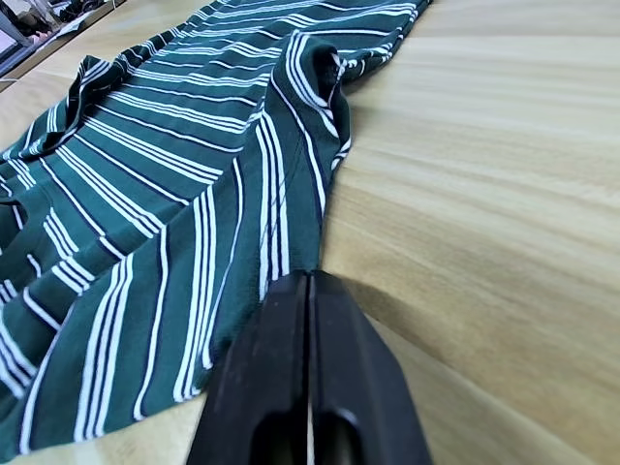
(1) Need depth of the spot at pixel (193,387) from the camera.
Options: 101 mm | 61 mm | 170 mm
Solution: 101 mm
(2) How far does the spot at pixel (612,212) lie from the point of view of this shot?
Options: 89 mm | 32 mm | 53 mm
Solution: 89 mm
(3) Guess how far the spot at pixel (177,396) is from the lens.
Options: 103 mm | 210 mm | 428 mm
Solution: 103 mm
